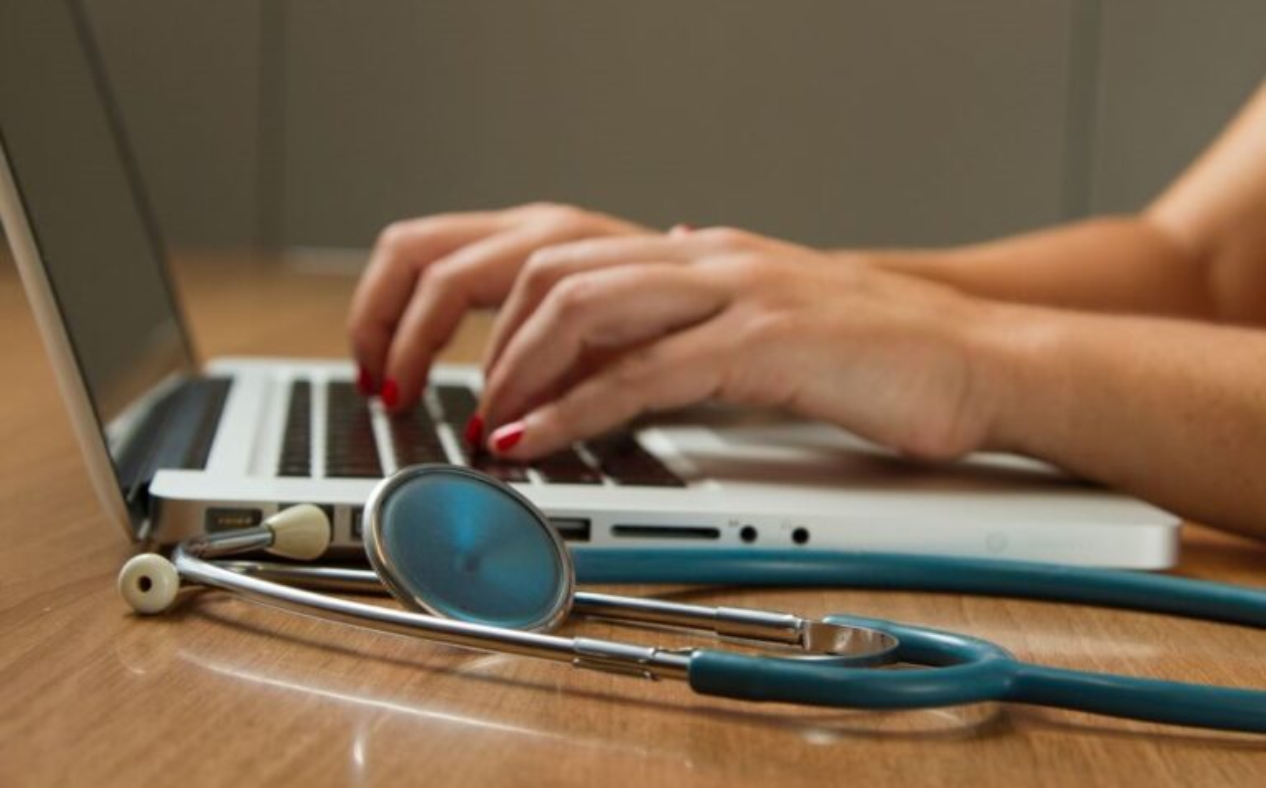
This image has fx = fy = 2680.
How far away from the viewer does point (1251, 368) sit?
0.662 m
If you stretched a string from the stethoscope chest piece at (467, 549) straight to the laptop keyboard at (432, 447), how long would it be?
0.173 m
Estimate how far point (534, 356) lies from point (1128, 269) in the physical scene.
0.325 m
Report the depth value at the laptop keyboard.
0.684 m
Can you tell if the stethoscope chest piece is closer to the camera than point (1128, 269)?
Yes
Please compute the straight-line distance between point (1251, 368) and point (1251, 195).
0.298 m
